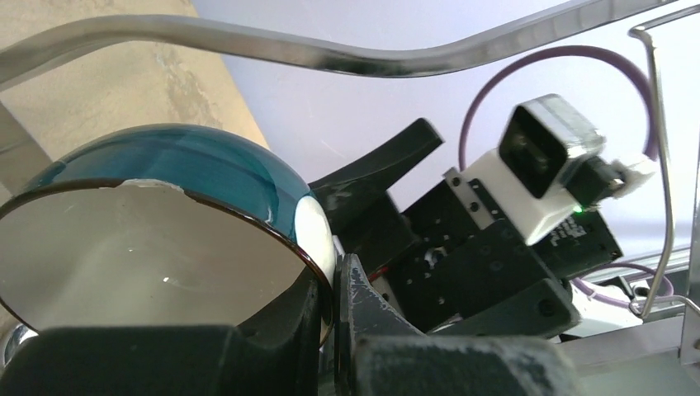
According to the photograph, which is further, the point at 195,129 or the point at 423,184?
the point at 423,184

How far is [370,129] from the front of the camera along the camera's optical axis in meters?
0.621

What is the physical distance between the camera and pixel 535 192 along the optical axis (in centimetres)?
19.3

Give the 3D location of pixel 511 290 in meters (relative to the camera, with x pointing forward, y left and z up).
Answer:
(0.180, -0.080, -0.046)

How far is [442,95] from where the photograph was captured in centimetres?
58.7

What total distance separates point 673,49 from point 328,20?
0.535 m

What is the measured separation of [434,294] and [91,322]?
164 millimetres

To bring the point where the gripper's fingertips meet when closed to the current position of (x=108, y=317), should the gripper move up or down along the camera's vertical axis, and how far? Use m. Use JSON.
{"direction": "down", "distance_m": 0.021}

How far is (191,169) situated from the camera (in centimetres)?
9.8

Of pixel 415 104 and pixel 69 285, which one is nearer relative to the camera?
pixel 69 285

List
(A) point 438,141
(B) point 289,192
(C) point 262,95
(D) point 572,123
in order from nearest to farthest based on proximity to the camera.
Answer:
1. (B) point 289,192
2. (D) point 572,123
3. (A) point 438,141
4. (C) point 262,95

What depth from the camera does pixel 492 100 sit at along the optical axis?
23.28 inches

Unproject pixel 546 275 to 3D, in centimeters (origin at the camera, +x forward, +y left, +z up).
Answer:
(17.2, -9.3, -3.6)

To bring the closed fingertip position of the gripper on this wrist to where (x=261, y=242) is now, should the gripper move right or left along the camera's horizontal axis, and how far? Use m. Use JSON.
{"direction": "left", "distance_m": 0.031}

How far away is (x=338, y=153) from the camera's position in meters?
0.647

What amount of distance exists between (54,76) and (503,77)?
1.858ft

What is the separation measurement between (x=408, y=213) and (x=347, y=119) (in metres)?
0.408

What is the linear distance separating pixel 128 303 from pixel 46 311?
0.026 m

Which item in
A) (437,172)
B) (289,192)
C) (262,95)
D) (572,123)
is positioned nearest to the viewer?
(289,192)

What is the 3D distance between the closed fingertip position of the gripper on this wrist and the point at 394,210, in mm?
86

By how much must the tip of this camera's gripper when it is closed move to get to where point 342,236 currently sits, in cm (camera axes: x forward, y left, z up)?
(9.1, 0.1, 0.2)

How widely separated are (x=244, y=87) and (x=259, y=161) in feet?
1.684

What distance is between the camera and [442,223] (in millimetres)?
219

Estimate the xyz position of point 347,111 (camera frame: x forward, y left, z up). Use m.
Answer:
(0.602, 0.014, 0.152)

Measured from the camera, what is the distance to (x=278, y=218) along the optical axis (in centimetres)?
10.3

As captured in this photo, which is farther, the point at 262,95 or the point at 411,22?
the point at 262,95

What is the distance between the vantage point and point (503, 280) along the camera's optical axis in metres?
0.183
